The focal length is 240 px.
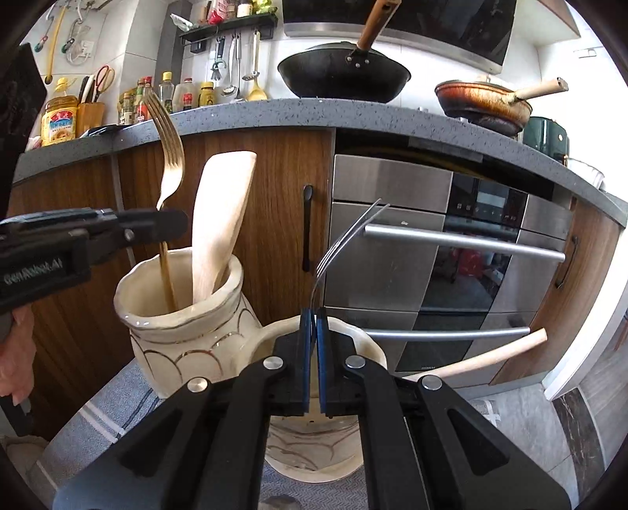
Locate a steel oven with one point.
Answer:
(451, 251)

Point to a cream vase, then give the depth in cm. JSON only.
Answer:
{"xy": [185, 314], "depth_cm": 9.7}

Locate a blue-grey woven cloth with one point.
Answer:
(98, 416)

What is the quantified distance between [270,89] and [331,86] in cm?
44.6

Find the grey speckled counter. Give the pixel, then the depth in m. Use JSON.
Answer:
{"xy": [275, 114], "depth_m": 0.303}

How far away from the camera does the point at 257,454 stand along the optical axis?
43mm

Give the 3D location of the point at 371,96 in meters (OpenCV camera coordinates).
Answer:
(0.147, -0.390, 0.479)

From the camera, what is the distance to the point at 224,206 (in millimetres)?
136

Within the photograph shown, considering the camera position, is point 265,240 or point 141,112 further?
point 141,112

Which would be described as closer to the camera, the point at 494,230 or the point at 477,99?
the point at 494,230

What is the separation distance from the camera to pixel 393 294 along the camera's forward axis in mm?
447

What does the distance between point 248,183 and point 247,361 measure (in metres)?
0.101

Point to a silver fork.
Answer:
(342, 243)

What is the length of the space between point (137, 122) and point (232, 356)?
89.4 cm

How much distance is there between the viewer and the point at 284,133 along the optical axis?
33.9cm

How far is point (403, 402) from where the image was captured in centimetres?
6.5

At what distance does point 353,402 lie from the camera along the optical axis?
6.5 centimetres

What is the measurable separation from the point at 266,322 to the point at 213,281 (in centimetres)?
39.3

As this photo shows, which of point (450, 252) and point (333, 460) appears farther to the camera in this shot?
point (450, 252)

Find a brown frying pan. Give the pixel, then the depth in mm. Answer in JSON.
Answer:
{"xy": [483, 102], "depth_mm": 398}

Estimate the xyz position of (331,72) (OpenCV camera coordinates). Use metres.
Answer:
(0.045, -0.405, 0.416)

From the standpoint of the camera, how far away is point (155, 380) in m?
0.105

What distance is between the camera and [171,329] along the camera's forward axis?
9.3 cm
